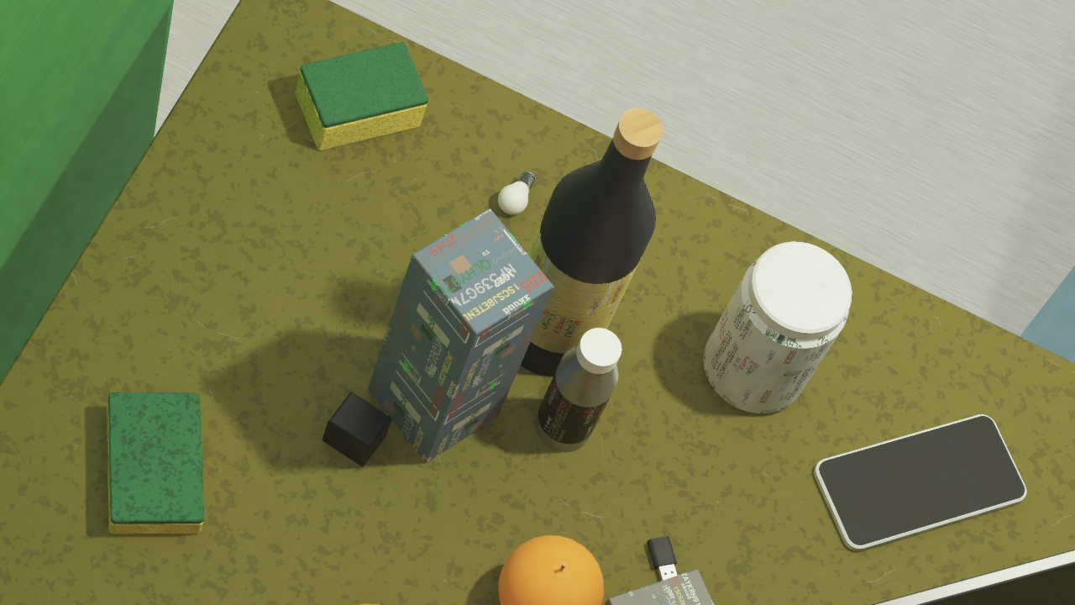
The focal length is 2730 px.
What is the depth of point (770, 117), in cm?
323.8
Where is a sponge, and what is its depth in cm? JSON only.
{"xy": [154, 463], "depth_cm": 193.7}
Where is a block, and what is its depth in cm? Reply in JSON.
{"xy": [356, 428], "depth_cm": 197.0}
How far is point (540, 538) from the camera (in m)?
1.94
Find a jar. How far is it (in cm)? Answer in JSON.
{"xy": [778, 327], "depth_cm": 196.8}
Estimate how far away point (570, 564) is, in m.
1.92
